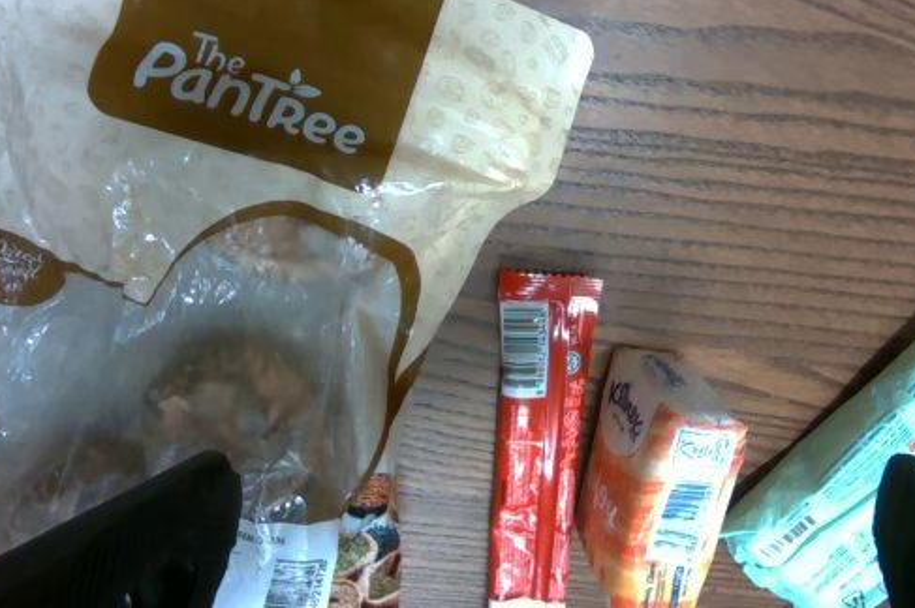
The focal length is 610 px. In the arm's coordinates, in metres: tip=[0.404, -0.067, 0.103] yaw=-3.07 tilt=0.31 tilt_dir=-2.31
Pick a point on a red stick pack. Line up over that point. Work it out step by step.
Red stick pack: pixel (545, 301)
Spot straight below the gripper: (469, 295)
Error right in the picture ≈ 0.024 m
Error up in the picture ≈ -0.001 m
Picture right, in the arm's axes = (cos(yaw), sin(yaw)) = (cos(-3.07), sin(-3.07)) = (-0.997, -0.072)
Picture up, in the arm's axes = (-sin(yaw), cos(yaw)) = (0.072, -0.997)
Move = error right × picture right + error up × picture up = 0.024 × (-0.997, -0.072) + (-0.001) × (0.072, -0.997) = (-0.024, -0.001) m
Goal = tip + move = (0.404, -0.067) + (-0.024, -0.001) = (0.380, -0.068) m
Distance to move = √((-0.024)² + (-0.001)²) = 0.024 m
Already lined up (within 0.02 m)? 0.024 ≥ 0.02, so no
